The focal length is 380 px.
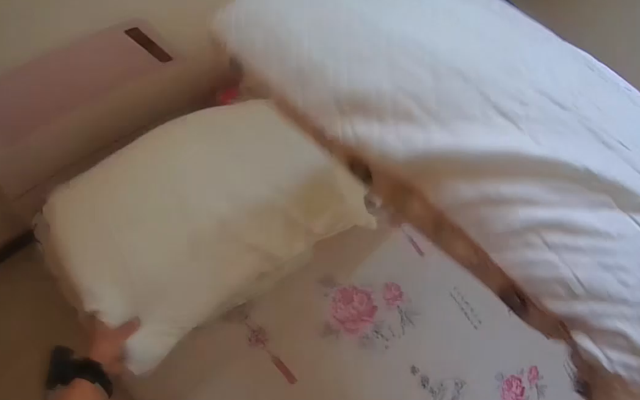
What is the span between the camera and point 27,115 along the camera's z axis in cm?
59.9

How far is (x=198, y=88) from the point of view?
94.7 cm

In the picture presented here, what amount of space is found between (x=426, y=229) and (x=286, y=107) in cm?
16.1

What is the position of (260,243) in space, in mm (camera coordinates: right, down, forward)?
(-114, 84, 723)

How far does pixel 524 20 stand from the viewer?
0.313 meters

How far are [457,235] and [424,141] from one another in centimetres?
7.3

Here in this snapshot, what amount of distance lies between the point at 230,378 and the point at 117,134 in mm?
679

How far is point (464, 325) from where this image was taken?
1.193 meters

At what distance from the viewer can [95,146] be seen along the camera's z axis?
754 millimetres

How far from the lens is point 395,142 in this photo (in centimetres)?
28.3

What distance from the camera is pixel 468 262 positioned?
268 millimetres

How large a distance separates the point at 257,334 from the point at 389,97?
81.9cm

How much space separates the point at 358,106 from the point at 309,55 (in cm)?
6.7

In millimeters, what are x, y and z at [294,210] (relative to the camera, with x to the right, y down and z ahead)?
(-51, 21, 735)

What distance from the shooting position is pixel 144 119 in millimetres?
841

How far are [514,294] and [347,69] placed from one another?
217mm

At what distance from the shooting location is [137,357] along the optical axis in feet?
1.721

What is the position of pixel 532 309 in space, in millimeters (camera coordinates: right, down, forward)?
(150, 72, 223)
